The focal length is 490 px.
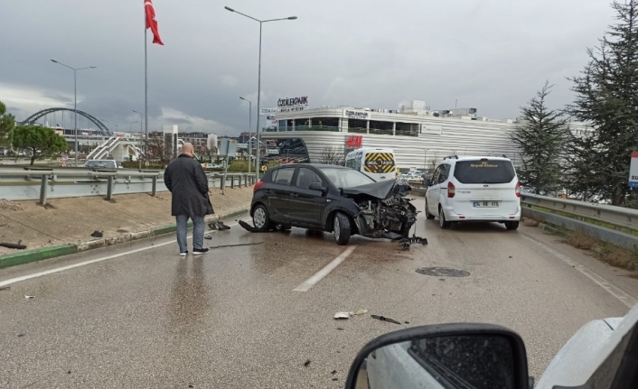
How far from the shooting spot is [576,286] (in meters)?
6.89

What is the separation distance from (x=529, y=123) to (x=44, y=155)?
7582 centimetres

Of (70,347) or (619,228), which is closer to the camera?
(70,347)

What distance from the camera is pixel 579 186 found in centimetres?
2091

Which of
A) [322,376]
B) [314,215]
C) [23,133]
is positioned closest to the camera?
[322,376]

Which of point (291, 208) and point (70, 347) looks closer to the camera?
point (70, 347)

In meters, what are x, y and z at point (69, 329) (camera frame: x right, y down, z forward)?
(-2.42, 1.31, 4.77)

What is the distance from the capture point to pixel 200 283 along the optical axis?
6.77m

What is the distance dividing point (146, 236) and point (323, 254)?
4.63 m

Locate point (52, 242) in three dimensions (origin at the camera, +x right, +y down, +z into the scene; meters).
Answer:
(-4.93, 0.89, 9.12)

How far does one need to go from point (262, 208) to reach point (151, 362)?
8245 millimetres

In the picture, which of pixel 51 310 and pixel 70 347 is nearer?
pixel 70 347

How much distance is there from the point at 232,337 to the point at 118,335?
107 centimetres

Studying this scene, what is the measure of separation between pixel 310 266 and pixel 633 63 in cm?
1816

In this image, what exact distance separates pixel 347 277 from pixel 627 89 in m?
18.2

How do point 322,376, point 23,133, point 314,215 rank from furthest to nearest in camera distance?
point 23,133 → point 314,215 → point 322,376

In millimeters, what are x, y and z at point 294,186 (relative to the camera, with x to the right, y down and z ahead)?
(-576, -188, 11422)

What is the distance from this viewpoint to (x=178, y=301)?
19.3 ft

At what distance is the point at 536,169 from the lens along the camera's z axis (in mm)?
27797

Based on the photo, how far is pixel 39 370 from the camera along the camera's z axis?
383 centimetres

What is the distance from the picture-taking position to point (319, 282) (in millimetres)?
6895

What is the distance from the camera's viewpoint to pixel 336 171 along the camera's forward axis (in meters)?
11.2

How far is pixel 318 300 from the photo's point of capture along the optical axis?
5945 millimetres
